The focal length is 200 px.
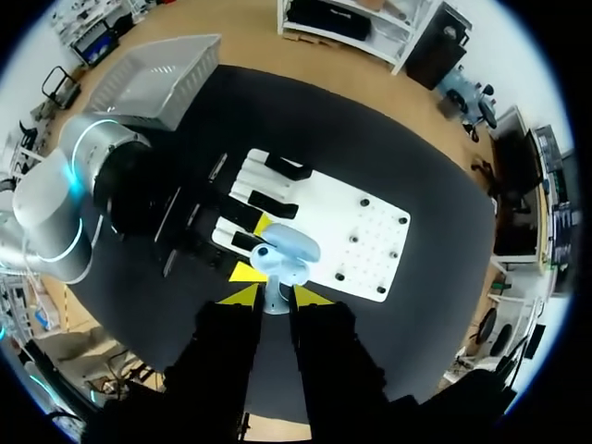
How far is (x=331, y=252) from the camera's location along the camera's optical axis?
28.3 centimetres

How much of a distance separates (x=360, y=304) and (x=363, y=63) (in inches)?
73.64

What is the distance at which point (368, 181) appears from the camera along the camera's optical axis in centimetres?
30.3

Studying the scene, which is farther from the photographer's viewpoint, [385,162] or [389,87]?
[389,87]

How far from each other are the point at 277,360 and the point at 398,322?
0.737 feet

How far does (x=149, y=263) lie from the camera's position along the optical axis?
27.2 centimetres

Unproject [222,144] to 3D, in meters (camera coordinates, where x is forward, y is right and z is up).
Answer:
(0.303, -0.103, 0.120)

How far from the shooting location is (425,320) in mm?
276

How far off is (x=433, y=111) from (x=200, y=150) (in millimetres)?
1943

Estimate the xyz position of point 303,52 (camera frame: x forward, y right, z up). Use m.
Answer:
(1.223, 0.170, 1.391)

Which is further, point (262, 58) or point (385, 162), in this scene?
point (262, 58)

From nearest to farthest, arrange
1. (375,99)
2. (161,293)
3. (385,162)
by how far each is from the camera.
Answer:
(161,293)
(385,162)
(375,99)

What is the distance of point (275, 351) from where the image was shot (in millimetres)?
266

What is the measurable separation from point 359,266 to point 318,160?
18.1cm

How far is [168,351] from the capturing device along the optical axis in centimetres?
25.1

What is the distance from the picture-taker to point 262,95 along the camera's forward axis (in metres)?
0.320

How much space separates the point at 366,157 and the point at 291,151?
0.131 metres

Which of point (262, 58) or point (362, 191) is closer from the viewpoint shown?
point (362, 191)

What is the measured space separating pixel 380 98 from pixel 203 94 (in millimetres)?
1417

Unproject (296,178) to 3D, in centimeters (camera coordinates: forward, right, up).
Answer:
(27.7, 1.8, 5.5)

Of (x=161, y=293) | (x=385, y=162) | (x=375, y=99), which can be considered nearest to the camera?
(x=161, y=293)

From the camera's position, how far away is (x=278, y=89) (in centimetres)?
32.4

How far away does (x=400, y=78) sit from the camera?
1230 millimetres
